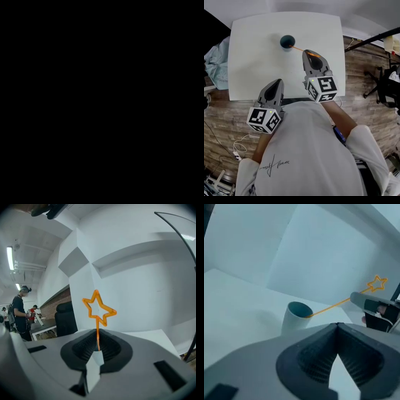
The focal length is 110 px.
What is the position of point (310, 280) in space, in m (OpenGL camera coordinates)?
(0.062, 0.151, -0.780)

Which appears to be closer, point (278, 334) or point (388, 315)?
point (388, 315)

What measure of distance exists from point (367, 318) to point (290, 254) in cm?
62.1

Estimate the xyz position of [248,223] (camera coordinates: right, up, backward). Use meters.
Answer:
(-0.273, 0.334, -0.410)

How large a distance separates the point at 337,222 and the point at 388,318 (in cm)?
71.1

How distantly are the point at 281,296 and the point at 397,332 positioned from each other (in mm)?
529

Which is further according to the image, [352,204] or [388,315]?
[352,204]

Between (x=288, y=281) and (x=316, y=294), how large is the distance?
0.24 meters

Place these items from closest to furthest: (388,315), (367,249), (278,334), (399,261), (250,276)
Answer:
(388,315), (278,334), (250,276), (367,249), (399,261)

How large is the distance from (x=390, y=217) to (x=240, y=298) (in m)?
0.99

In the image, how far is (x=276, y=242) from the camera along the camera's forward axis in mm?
463

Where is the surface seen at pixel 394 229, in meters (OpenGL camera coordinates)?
(0.659, 0.510, -0.459)

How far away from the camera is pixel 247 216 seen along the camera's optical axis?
39.2 cm

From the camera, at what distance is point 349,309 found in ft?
3.21

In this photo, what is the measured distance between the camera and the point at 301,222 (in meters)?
0.56

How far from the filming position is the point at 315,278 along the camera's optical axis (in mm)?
770

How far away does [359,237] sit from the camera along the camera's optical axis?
0.62 metres

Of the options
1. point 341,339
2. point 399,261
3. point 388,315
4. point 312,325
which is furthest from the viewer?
point 399,261

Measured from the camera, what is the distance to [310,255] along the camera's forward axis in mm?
679

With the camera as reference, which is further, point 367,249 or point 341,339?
point 367,249

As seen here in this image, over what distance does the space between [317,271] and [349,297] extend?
392 mm

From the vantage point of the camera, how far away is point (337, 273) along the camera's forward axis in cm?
76.4

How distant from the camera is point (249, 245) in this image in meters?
0.47
